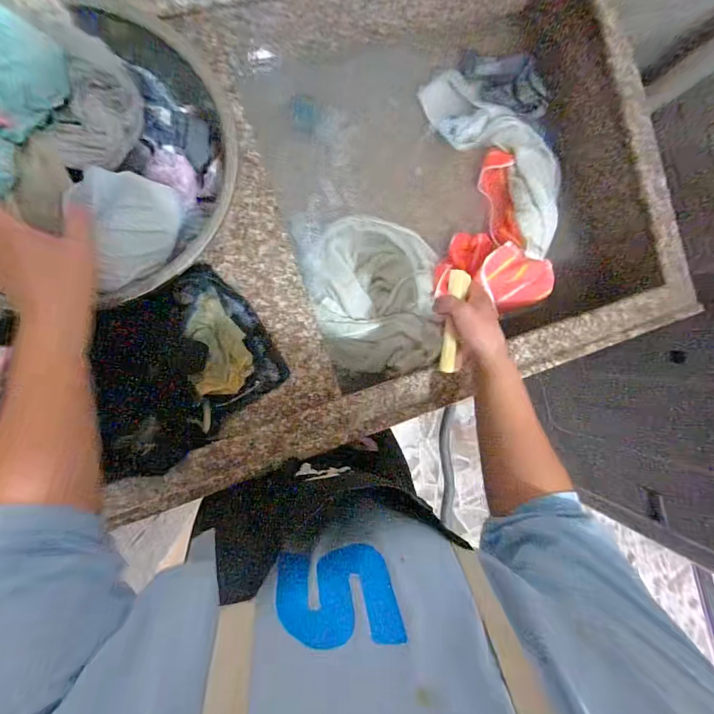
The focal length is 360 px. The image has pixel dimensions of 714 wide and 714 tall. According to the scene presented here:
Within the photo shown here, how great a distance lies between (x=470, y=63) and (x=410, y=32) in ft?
0.40

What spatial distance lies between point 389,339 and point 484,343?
23.4 cm

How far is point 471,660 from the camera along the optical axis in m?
0.19

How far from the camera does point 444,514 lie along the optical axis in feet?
4.50

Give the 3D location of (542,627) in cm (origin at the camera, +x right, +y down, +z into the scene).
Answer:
(10.8, 15.7, 21.2)

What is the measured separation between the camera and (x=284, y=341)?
0.52 metres

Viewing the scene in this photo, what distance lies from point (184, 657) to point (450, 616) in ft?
0.50

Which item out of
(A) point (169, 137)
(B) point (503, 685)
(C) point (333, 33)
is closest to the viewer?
(B) point (503, 685)

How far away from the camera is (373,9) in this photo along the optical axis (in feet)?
2.00

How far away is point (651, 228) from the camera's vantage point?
586 millimetres

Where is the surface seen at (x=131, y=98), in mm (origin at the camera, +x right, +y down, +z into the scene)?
(-242, -278, 392)

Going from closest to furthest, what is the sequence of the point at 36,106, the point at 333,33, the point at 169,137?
the point at 36,106
the point at 169,137
the point at 333,33

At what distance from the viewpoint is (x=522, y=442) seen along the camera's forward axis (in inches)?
16.00

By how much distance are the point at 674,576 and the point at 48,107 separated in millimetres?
2409

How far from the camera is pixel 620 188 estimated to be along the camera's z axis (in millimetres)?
617

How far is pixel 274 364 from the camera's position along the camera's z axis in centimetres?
51.7

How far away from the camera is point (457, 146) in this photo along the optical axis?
2.214 feet

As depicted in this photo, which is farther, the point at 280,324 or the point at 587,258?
the point at 587,258

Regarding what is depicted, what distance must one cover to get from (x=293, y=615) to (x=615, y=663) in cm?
17.9

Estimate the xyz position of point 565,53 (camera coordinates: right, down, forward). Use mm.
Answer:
(356, -519, 622)

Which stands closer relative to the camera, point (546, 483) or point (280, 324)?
point (546, 483)

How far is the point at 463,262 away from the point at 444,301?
0.25m
